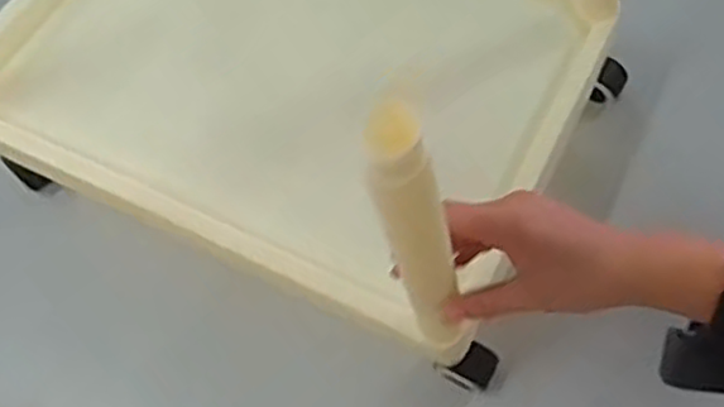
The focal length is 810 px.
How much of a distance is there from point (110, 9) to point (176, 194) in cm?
21.3

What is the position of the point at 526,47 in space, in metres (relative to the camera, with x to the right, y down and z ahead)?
(0.153, -0.146, 0.731)

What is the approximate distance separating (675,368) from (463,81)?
36.4 centimetres

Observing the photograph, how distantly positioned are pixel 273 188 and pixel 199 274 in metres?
0.155

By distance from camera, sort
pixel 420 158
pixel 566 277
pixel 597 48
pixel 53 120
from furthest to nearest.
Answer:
pixel 53 120 > pixel 597 48 > pixel 566 277 > pixel 420 158

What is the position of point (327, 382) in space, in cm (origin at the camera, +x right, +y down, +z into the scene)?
(-2.4, 14.8, 71.4)

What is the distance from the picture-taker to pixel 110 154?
67.4 cm

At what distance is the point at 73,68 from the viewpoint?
28.57 inches

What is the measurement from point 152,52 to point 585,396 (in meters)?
0.466

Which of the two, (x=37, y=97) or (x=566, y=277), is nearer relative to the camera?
(x=566, y=277)

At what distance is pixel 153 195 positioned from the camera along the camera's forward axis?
2.124 feet

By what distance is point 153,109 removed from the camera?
697mm

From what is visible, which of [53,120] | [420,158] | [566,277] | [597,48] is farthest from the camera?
[53,120]

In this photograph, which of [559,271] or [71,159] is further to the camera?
[71,159]

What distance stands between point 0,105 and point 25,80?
29mm

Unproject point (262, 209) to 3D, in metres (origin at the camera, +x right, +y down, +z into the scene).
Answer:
(-0.071, 0.002, 0.632)

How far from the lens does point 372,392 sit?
706 mm

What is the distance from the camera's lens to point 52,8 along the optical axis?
75.8cm

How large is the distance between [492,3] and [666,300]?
373 millimetres

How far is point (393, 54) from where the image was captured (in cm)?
74.6

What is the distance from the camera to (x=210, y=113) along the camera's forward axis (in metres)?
0.686

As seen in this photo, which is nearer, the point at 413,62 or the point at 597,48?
the point at 597,48

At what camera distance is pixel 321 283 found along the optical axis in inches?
23.51
